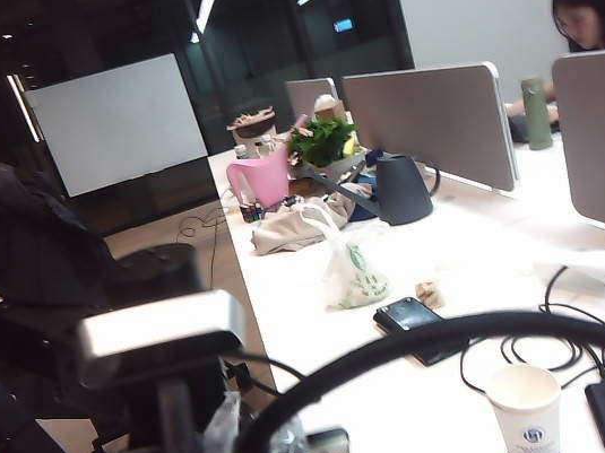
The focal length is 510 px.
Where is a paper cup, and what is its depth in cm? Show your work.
Position in the image: (527, 412)
Opposite edges: (498, 426), (559, 402)
Span in pixels = √((559 − 498)² + (426 − 402)²) = 66 px
True span ≈ 6.8 cm
Distance from the camera = focal length × true span ÷ span in pixels = 510 × 6.8 ÷ 66 = 52.5 cm
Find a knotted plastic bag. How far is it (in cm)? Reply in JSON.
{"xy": [349, 270], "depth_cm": 100.7}
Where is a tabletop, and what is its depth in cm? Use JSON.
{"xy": [431, 417], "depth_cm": 67.0}
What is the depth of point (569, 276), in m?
0.880
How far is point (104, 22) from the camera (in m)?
4.430
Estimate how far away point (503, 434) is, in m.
0.555
